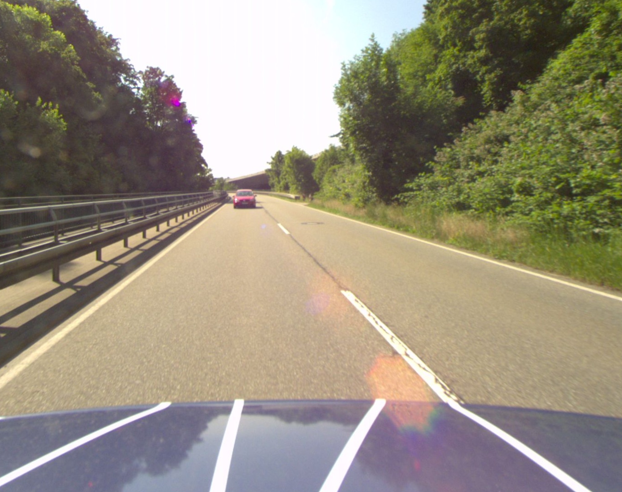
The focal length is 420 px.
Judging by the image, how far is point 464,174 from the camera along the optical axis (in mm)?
15259

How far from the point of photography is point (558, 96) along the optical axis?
47.4ft

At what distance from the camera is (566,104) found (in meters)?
13.7

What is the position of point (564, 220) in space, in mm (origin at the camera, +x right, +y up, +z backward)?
(4754, 558, -9017)

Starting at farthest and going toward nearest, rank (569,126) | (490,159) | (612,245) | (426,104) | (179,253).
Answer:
1. (426,104)
2. (490,159)
3. (569,126)
4. (179,253)
5. (612,245)

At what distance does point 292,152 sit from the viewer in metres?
71.0

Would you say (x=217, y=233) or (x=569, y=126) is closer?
(x=569, y=126)

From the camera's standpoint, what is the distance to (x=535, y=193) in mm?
11600

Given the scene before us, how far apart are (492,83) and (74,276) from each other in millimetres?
16478

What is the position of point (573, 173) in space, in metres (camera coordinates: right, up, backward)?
(5.84, 1.74, -10.56)

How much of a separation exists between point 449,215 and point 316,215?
10901 mm

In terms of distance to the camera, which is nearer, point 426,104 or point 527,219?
point 527,219

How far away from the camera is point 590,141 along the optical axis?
11.3 metres

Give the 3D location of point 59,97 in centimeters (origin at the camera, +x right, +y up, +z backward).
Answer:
(-1843, 1074, -2691)

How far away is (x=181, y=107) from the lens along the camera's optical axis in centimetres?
5357

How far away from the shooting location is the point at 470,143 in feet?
52.9

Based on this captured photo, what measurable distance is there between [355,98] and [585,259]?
1581cm

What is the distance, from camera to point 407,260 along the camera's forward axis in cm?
976

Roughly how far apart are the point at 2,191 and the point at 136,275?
15.5 meters

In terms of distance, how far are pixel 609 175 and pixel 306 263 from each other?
6602mm

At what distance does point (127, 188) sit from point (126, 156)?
32.1 ft

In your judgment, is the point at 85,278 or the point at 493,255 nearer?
the point at 85,278

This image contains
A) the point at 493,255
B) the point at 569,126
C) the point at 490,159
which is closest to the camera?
the point at 493,255
